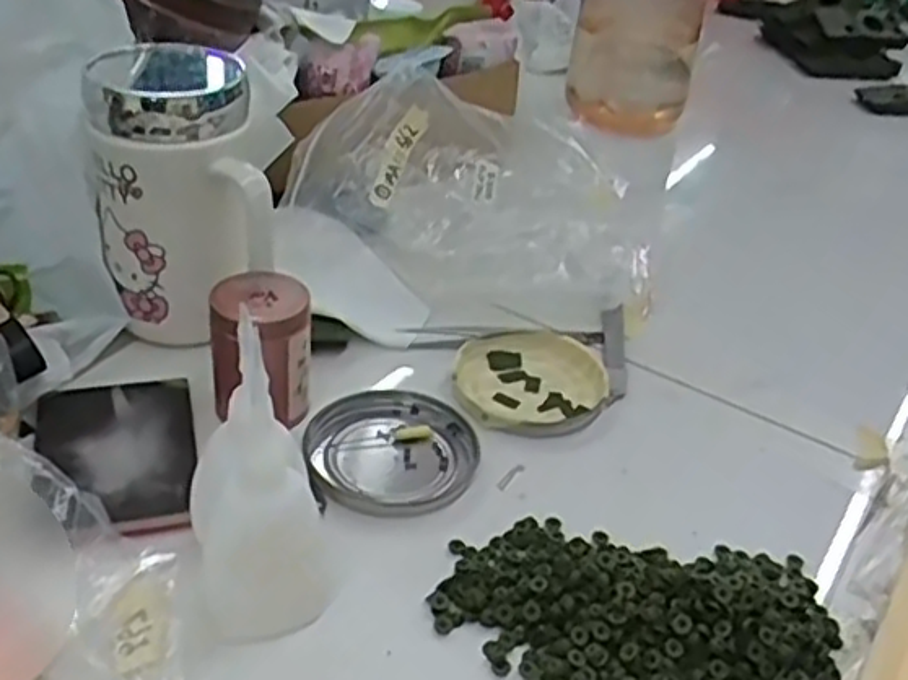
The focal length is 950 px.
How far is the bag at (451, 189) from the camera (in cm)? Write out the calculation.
Endpoints: (279, 206), (663, 206)
Real span ≈ 23.0 cm
Apparent span = 663 - 279 = 384 px
Distance from the camera = focal length × real span / apparent span = 950 × 23.0 / 384 = 56.9 cm
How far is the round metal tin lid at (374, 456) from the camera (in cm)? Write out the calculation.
Endpoints: (302, 453), (480, 453)
Real span ≈ 8.3 cm
Apparent span = 480 - 302 = 178 px
Distance from the camera = focal length × real span / apparent span = 950 × 8.3 / 178 = 44.3 cm
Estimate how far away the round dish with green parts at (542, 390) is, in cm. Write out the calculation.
Endpoints: (453, 384), (611, 384)
Real span ≈ 8.3 cm
Apparent span = 611 - 453 = 158 px
Distance from the camera = focal length × real span / apparent span = 950 × 8.3 / 158 = 49.9 cm
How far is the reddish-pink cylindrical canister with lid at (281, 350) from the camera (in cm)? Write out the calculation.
Endpoints: (283, 273), (283, 425)
Real span ≈ 7.0 cm
Apparent span = 425 - 273 = 152 px
Distance from the camera = focal length × real span / apparent span = 950 × 7.0 / 152 = 43.8 cm
